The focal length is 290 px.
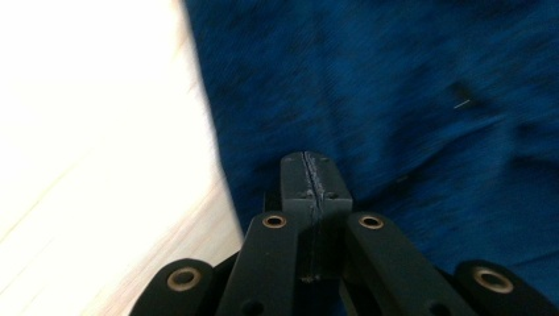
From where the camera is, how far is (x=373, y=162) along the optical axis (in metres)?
0.121

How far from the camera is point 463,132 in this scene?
0.415 feet

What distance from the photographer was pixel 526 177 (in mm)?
133

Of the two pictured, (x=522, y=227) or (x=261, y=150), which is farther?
(x=522, y=227)

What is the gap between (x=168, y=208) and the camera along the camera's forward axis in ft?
0.386

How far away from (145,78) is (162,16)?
3.2 centimetres

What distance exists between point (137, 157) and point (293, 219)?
8.1 centimetres

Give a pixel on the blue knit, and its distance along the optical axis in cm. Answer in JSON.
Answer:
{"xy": [408, 99], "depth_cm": 12.8}

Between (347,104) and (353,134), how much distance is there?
1.3 cm

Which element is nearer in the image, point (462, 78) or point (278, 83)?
point (278, 83)

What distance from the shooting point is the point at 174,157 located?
0.122 metres

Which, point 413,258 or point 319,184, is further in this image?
point 319,184

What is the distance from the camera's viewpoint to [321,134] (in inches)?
4.55

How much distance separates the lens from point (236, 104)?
110 mm

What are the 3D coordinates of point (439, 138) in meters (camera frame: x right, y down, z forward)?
(0.070, -0.008, 0.124)

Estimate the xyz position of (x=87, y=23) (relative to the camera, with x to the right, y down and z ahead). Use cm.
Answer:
(-8.9, -6.3, 13.1)

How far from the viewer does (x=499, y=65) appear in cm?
14.0

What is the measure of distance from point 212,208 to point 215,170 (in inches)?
0.63
